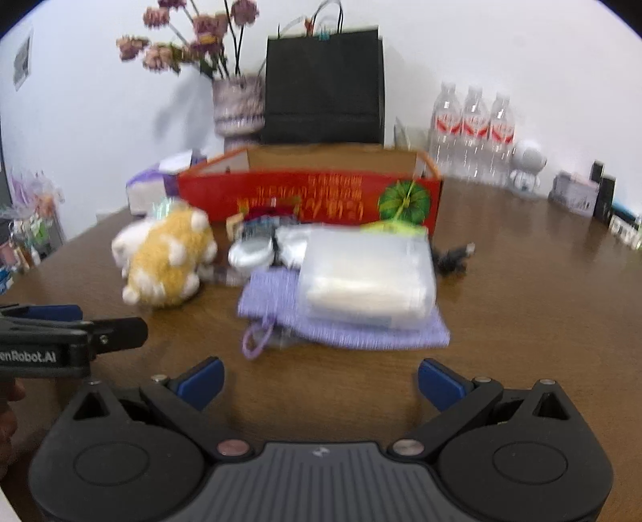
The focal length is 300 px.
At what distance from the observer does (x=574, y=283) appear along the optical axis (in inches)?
9.63

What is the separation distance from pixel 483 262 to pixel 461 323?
112mm

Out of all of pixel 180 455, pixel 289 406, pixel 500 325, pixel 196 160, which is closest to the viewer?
pixel 180 455

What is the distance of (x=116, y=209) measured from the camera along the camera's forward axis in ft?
3.315

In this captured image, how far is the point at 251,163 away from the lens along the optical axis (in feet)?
1.751

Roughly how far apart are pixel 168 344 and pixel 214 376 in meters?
0.099

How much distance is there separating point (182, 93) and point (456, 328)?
3.098ft

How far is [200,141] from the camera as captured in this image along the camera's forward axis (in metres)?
0.763

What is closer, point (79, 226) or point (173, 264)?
point (173, 264)

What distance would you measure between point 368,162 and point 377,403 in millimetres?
451

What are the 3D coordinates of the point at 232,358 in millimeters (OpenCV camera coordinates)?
(-58, 44, 183)

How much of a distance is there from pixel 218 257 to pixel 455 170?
22.04 inches

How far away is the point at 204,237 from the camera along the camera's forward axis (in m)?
0.254

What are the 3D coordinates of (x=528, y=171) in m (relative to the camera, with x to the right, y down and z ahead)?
(0.459, -0.264, 0.507)

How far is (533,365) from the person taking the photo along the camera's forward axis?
0.536 feet

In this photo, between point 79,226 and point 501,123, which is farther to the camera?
point 79,226

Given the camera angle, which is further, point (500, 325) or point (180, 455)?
point (500, 325)

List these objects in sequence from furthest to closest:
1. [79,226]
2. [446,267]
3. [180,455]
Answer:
[79,226]
[446,267]
[180,455]

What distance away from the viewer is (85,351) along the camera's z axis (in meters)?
0.099

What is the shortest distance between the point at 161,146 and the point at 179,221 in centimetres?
80.9

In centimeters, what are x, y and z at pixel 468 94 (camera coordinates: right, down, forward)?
(32.5, -43.1, 49.7)

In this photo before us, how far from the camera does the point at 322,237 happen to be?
8.02 inches

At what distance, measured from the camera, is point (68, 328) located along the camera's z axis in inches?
3.99
